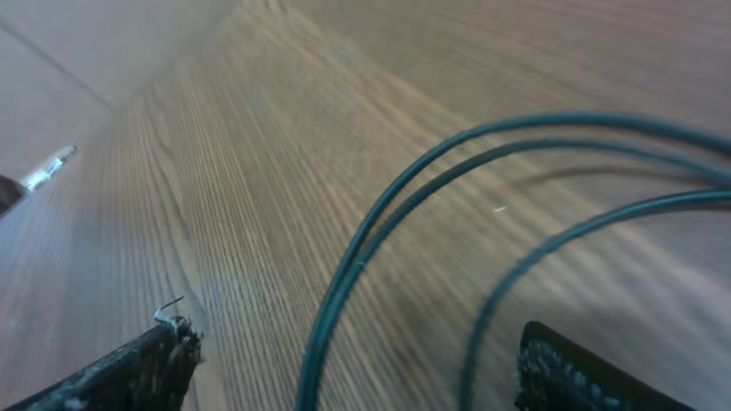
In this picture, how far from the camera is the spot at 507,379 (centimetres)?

~11.1 cm.

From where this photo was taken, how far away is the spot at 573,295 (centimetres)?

~11.4 cm.

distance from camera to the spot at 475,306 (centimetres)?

~12.7 cm.

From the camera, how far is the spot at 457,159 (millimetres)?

~164 mm.

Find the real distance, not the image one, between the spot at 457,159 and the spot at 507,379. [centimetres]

~9.0 cm.

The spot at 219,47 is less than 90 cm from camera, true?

Yes.

